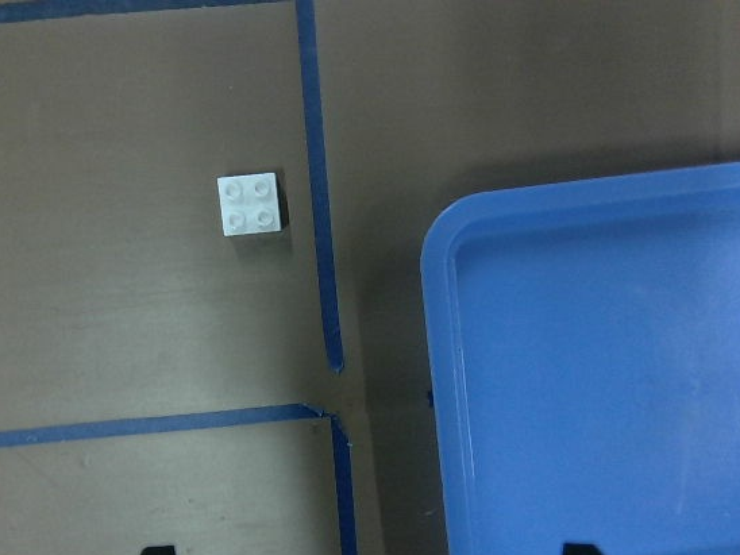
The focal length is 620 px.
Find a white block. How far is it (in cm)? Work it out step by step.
Position in the image: (249, 196)
Edges: (246, 175), (253, 233)
Apparent size = sqrt((253 - 246)^2 + (233 - 175)^2) = 58 px
True size ≈ 3.2 cm
Distance = focal length * true size / apparent size = 620 * 3.2 / 58 = 34.2 cm
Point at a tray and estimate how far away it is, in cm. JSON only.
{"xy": [588, 303], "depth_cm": 35.9}
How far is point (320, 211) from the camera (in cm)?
35.0
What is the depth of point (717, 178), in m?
0.320
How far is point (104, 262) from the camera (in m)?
0.351
